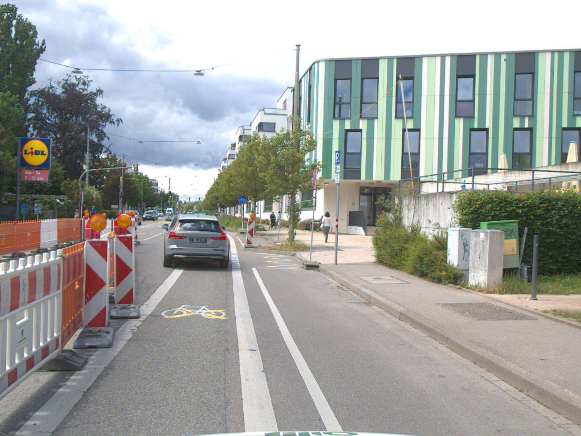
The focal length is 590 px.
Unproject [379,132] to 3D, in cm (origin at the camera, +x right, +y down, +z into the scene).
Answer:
(592, -542, 3896)

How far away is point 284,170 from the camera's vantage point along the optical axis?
26.1 m

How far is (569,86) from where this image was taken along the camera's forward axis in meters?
36.1

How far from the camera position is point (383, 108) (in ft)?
128

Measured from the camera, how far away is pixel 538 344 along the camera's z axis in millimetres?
6823

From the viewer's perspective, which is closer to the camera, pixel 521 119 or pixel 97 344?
pixel 97 344

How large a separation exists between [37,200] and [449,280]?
5188 centimetres

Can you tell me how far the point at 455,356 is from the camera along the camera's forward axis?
6784 millimetres

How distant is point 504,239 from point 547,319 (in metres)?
4.16

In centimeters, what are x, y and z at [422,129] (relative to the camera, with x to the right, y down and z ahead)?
(856, -550, 3829)

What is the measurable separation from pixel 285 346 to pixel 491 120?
33464 mm

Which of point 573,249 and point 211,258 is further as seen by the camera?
point 211,258

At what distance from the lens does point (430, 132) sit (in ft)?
125

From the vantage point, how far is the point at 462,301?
10.4 m

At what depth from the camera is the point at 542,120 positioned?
36.5 m

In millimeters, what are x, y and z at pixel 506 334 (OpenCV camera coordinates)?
(2749, 1412, 7512)

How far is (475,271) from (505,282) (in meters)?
0.84

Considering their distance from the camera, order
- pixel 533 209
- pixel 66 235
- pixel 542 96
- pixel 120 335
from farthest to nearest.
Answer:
1. pixel 542 96
2. pixel 66 235
3. pixel 533 209
4. pixel 120 335

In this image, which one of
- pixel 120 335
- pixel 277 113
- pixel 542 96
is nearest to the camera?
pixel 120 335

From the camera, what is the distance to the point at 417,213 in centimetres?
1693

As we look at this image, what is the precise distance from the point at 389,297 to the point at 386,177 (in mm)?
28593

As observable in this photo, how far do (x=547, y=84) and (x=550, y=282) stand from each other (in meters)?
27.9

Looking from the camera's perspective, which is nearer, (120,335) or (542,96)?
(120,335)
